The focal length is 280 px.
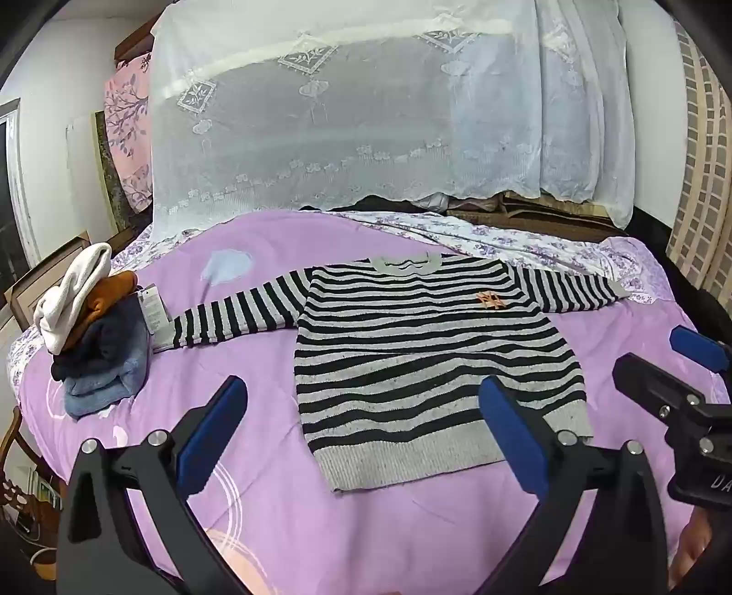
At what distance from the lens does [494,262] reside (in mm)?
567

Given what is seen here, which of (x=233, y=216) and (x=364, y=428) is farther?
(x=233, y=216)

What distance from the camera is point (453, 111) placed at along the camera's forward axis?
0.67 meters

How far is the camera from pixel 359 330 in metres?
0.42

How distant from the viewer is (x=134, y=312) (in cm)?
39.3

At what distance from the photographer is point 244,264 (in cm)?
63.6

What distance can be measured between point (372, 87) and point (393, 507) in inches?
38.43

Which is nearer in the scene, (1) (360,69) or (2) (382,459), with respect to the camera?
(2) (382,459)

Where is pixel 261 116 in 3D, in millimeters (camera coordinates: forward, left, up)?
(762, 341, 626)

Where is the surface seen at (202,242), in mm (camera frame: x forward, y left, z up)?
(772, 502, 181)

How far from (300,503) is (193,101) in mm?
1213

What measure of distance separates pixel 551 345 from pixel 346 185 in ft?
2.55

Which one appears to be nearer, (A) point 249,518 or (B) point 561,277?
(A) point 249,518

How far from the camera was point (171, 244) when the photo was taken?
0.81m

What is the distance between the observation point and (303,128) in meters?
0.79

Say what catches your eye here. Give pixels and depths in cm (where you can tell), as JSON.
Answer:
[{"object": "lilac quilt", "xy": [256, 517], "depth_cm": 19.8}, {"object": "pink tree-print cloth", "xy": [128, 133]}, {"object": "white embroidered lace cover", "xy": [347, 137]}, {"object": "purple floral sheet", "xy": [494, 238], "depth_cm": 64.6}]

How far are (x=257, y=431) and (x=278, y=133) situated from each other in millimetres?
894

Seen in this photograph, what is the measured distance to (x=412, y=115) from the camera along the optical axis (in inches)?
28.08
